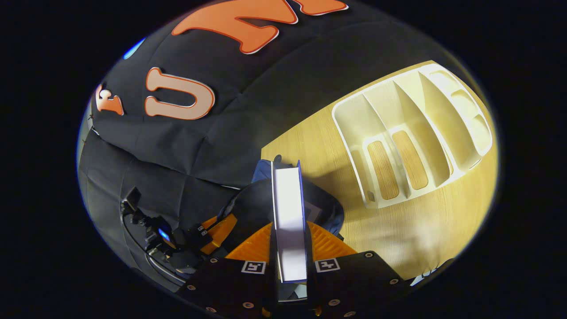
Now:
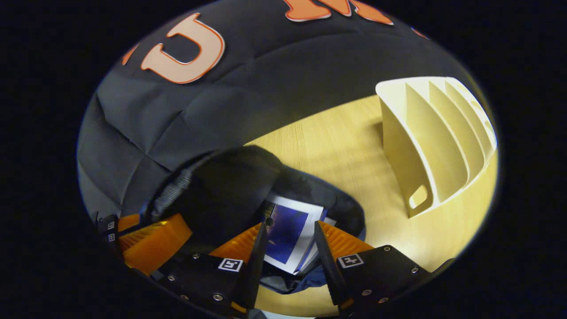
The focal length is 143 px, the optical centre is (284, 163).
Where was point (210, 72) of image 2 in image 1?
[213, 108]
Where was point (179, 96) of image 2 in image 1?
[198, 127]
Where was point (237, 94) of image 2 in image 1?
[242, 118]
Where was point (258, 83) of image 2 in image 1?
[253, 107]
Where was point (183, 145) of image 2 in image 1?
[214, 159]
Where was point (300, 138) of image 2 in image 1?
[301, 140]
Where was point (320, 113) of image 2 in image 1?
[314, 114]
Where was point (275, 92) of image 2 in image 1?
[270, 109]
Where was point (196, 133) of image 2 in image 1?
[221, 148]
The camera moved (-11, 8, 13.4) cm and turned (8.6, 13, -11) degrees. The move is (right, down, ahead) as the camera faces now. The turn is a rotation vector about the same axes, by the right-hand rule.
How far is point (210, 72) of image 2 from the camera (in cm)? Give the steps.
In image 1: (213, 108)
Lens distortion: too large to triangulate
Depth by eye: about 30.1 cm
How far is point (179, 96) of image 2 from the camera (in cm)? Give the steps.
In image 1: (198, 127)
Lens distortion: too large to triangulate
Depth by eye: about 35.2 cm
